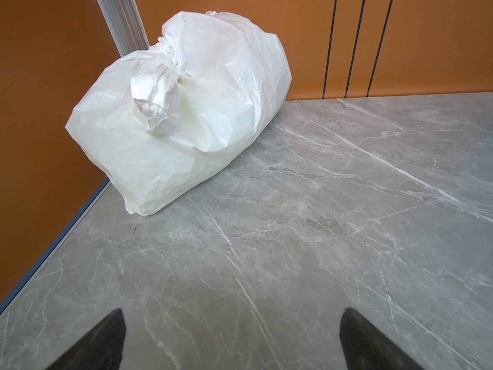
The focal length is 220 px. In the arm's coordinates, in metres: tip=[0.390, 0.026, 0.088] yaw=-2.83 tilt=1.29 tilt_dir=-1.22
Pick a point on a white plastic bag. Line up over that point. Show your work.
White plastic bag: at (216, 103)
Where the gripper would land: (248, 365)
Offset right in the image ≈ -0.016 m
Offset up in the image ≈ 0.173 m
Image right, in the arm's axes = (cos(yaw), sin(yaw)) = (cos(-2.83), sin(-2.83)) = (-0.952, -0.307)
Image up, in the arm's axes = (-sin(yaw), cos(yaw)) = (0.307, -0.952)
Move = offset right × image right + offset up × image up = -0.016 × (-0.952, -0.307) + 0.173 × (0.307, -0.952) = (0.068, -0.160) m
Target = tip + move = (0.390, 0.026) + (0.068, -0.160) = (0.458, -0.134) m
Length of the move = √(0.068² + (-0.160)²) = 0.174 m
Lined up before the move (within 0.02 m)? 0.174 ≥ 0.02, so no
